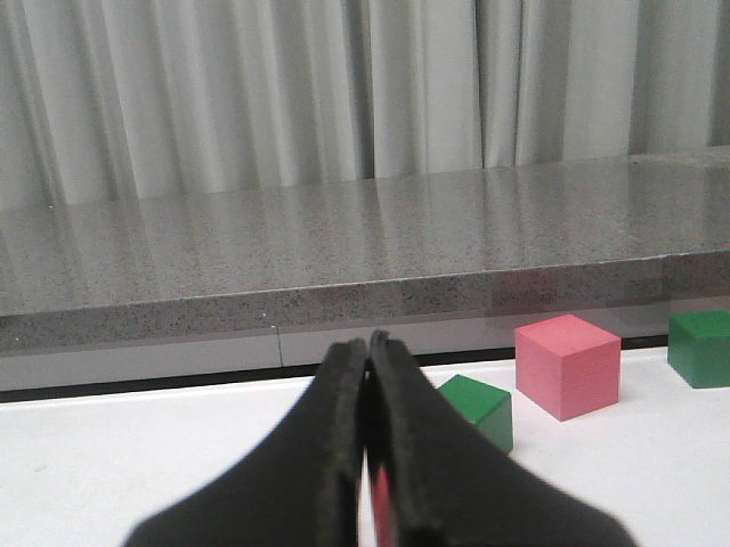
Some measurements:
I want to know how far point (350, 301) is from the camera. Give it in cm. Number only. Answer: 54.5
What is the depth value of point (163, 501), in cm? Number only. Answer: 41.9
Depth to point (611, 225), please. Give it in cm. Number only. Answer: 63.8
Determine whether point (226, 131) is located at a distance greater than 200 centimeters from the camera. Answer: No
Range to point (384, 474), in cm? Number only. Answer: 8.5
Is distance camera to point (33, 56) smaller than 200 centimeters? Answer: Yes
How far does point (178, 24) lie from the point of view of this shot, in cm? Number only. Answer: 105.1
